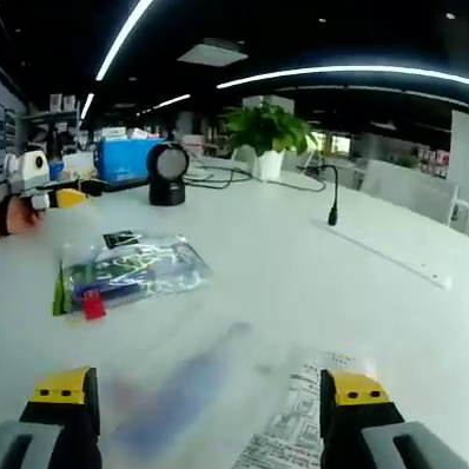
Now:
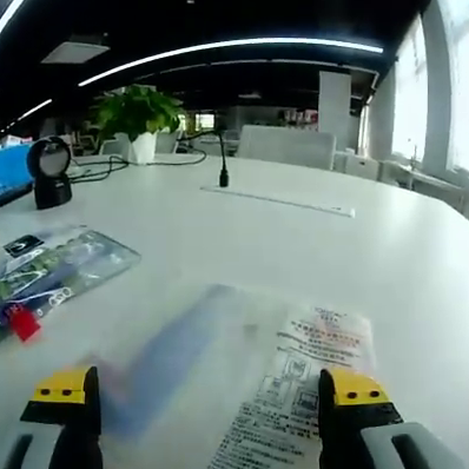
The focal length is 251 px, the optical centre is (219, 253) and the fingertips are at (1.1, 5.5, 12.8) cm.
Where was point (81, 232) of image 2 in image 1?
[176, 242]
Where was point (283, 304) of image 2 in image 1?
[300, 349]
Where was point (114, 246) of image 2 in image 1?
[199, 264]
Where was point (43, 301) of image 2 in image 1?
[117, 294]
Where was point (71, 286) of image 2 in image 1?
[145, 289]
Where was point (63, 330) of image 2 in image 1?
[122, 323]
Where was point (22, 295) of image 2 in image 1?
[103, 283]
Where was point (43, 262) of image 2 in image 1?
[130, 260]
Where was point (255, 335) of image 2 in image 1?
[267, 376]
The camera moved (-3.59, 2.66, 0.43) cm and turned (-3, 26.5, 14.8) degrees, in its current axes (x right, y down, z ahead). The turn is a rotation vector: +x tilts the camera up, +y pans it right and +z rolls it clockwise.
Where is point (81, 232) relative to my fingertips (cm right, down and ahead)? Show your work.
Match in image 1: (176, 242)
Lens distortion: too large to triangulate
Estimated depth ≈ 24.5 cm
Right of the camera ≈ -15.1 cm
Down from the camera ≈ -2.2 cm
From the fingertips = (right, down, depth) - fingertips = (-15.1, -2.2, 24.5) - (1.1, 5.5, 12.8) = (-16.2, -7.7, 11.7) cm
Would closing now pinch that exact spot? no
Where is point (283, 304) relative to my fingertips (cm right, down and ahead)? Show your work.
Match in image 1: (300, 349)
Lens distortion: too large to triangulate
Estimated depth ≈ 17.4 cm
Right of the camera ≈ 4.6 cm
Down from the camera ≈ 3.7 cm
From the fingertips = (right, down, depth) - fingertips = (4.6, 3.7, 17.4) - (1.1, 5.5, 12.8) = (3.5, -1.8, 4.6) cm
Would closing now pinch that exact spot? no
